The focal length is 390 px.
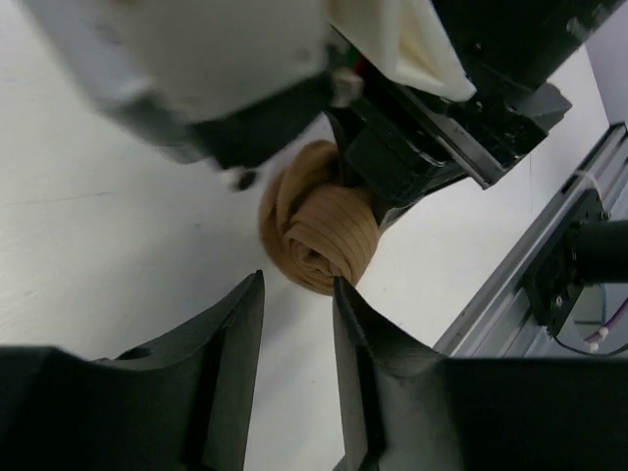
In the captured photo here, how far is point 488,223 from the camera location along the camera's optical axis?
13.04 inches

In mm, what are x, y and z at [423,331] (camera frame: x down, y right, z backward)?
(66, 78, -271)

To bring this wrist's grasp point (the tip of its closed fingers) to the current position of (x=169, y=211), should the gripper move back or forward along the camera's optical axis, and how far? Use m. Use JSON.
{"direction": "forward", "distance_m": 0.030}

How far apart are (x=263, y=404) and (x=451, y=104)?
0.556 feet

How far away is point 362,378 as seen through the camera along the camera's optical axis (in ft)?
0.240

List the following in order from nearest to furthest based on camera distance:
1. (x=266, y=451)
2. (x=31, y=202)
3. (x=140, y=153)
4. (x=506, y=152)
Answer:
(x=506, y=152) → (x=31, y=202) → (x=140, y=153) → (x=266, y=451)

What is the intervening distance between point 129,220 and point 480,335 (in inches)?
10.63

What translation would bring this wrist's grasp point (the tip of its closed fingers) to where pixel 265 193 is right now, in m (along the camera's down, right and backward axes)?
(-0.042, -0.020, -0.059)

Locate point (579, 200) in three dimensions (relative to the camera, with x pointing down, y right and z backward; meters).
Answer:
(-0.042, 0.302, -0.430)

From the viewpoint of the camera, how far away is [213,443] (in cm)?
8.3

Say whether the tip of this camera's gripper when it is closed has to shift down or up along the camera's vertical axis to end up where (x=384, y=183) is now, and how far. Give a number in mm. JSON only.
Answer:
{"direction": "up", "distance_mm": 32}

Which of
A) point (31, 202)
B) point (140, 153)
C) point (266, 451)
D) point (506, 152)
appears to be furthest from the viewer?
point (266, 451)

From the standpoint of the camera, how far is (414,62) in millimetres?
73

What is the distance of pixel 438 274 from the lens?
28.6 cm

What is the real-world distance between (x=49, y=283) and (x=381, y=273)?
18.1 cm

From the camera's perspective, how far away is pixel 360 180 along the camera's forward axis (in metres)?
0.194

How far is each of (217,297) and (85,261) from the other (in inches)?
2.34

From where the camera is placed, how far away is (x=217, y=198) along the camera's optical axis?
19.3 centimetres

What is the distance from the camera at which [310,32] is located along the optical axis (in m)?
0.050

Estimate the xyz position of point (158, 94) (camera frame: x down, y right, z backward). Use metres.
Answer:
(-0.017, -0.018, -0.045)

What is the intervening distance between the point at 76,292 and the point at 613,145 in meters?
0.647

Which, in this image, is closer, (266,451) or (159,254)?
(159,254)

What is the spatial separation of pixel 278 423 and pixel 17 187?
0.160m

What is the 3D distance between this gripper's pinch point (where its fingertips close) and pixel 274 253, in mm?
61

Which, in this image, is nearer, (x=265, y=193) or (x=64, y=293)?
(x=64, y=293)

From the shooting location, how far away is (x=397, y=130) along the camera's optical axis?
0.296ft

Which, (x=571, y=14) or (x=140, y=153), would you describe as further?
(x=140, y=153)
